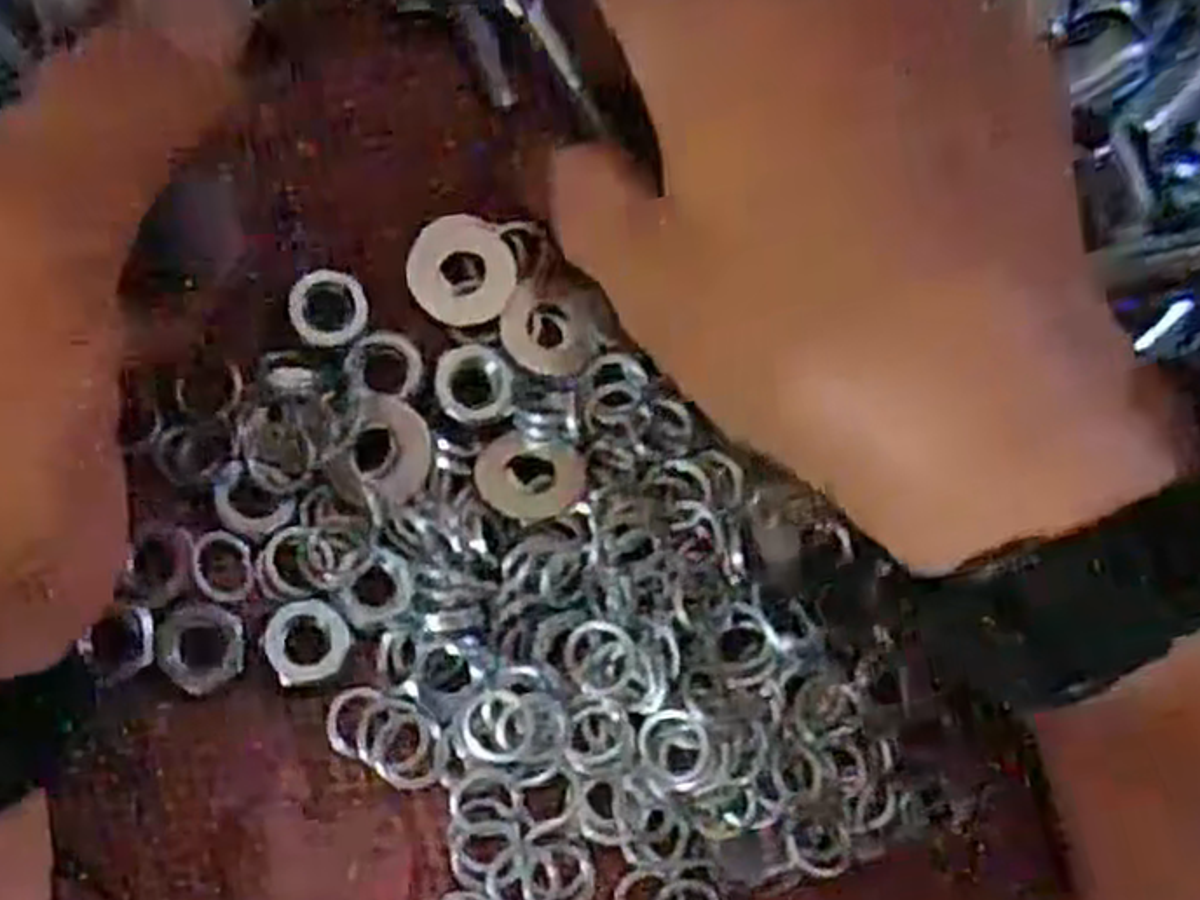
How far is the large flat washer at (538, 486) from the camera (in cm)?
24.6
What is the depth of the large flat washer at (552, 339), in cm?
25.4
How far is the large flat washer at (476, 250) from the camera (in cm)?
25.4
